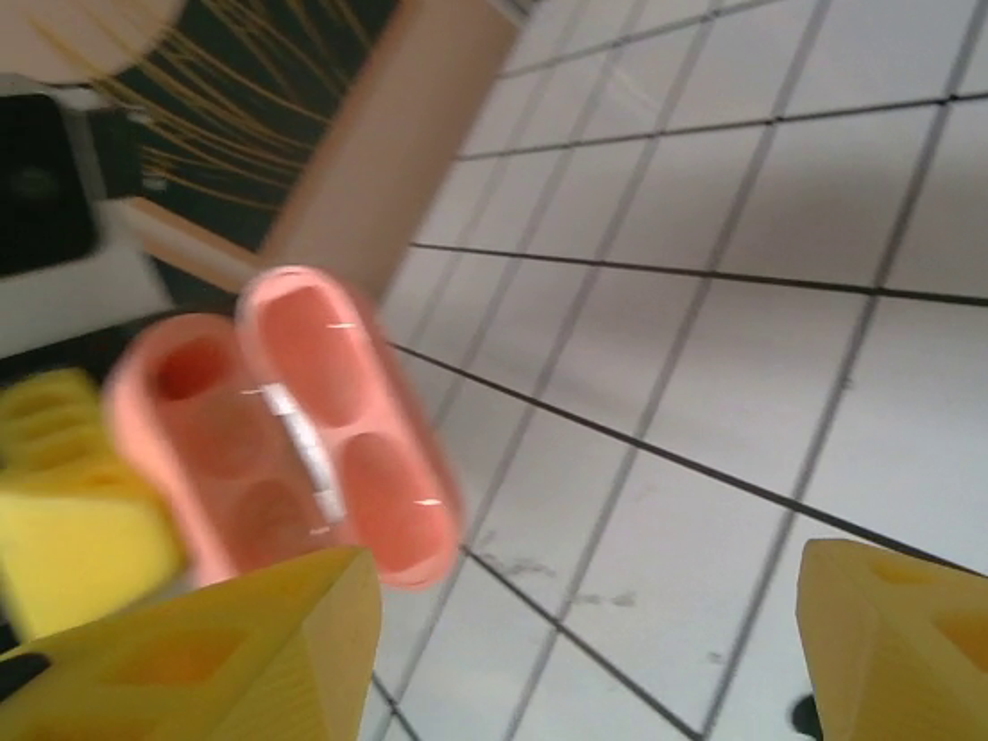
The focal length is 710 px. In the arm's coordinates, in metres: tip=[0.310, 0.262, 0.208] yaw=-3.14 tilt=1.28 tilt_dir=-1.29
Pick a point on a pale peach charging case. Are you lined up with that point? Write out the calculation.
Pale peach charging case: pixel (256, 503)
Spot straight below the gripper: right of the image
Error right in the image: about -0.052 m
Error up in the image: about 0.019 m
Image right, in the arm's axes = (cos(yaw), sin(yaw)) = (cos(-3.14), sin(-3.14)) = (-1.000, -0.002)
Image up, in the arm's axes = (-sin(yaw), cos(yaw)) = (0.002, -1.000)
Move = error right * image right + error up * image up = -0.052 * (-1.000, -0.002) + 0.019 * (0.002, -1.000) = (0.052, -0.019) m
New position = tip + move = (0.310, 0.262) + (0.052, -0.019) = (0.362, 0.243) m
Length of the move = sqrt(0.052^2 + (-0.019)^2) = 0.055 m
Lined up (within 0.02 m)? 0.055 >= 0.02, so no
